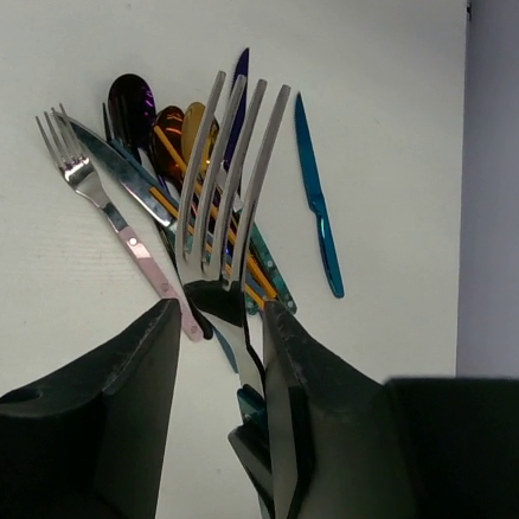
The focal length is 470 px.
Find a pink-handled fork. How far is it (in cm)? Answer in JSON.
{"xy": [134, 249], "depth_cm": 36.3}
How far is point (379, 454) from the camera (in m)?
0.039
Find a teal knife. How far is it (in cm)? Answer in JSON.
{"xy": [318, 200], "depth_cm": 47.1}
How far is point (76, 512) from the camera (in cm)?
6.5
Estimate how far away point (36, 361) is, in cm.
32.7
